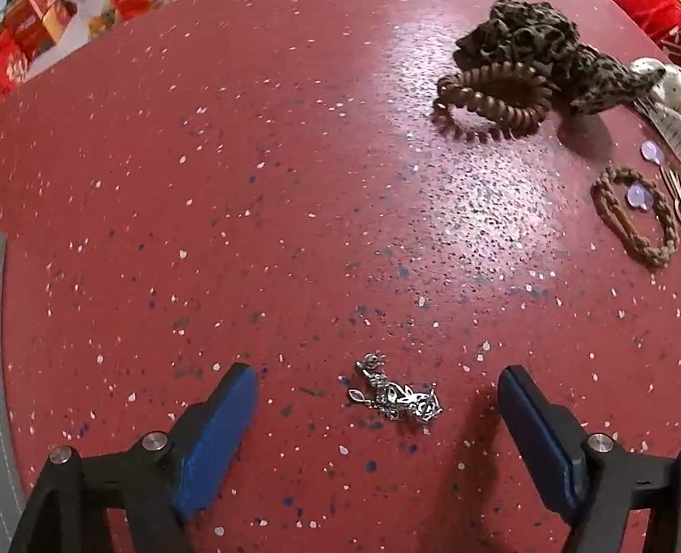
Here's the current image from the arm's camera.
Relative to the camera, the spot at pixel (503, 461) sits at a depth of 0.108 meters.
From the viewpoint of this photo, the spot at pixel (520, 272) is 0.132 meters away.
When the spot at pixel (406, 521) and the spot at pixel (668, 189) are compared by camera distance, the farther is the spot at pixel (668, 189).
